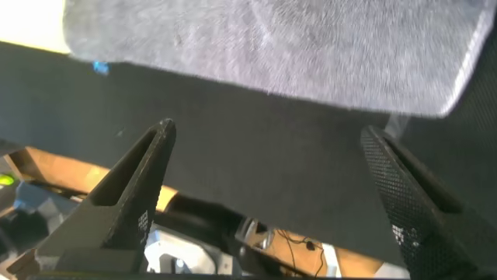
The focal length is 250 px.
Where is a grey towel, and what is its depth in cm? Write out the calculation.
Pixel: (272, 47)
Edges: (78, 58), (476, 58)
Size in the image = 476 - 78 = 398 px
True size ≈ 32.1 cm
Depth = focal length · true size / size in the image = 250 · 32.1 / 398 = 20.2 cm
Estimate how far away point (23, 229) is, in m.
0.483
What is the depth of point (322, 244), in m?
0.310
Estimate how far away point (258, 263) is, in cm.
39.0
